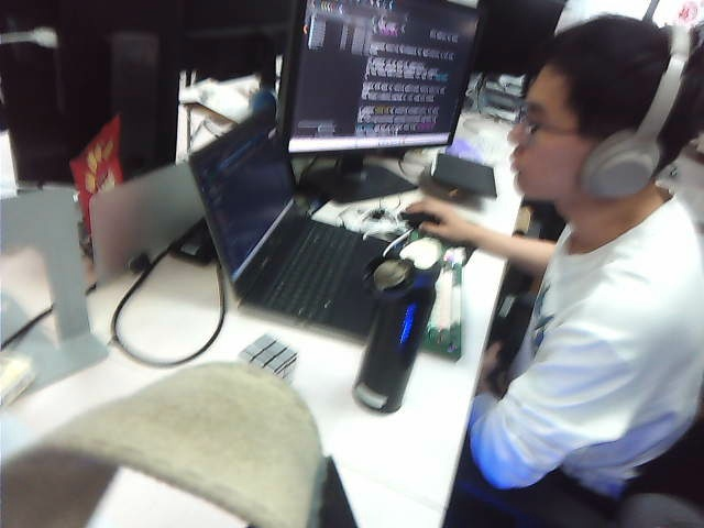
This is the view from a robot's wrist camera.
Measure point (440, 380) to point (651, 67), straight line. (in meters) Answer: Somewhere around 0.509 m.
Measure point (51, 394) to point (176, 271), straight line. (in meters) Answer: Somewhere around 0.312 m.
Measure point (233, 52) to point (593, 217), straight line. (in meters) Answer: Somewhere around 0.863 m.
Say the depth of point (651, 67). (in meters) Answer: Close to 0.597 m.
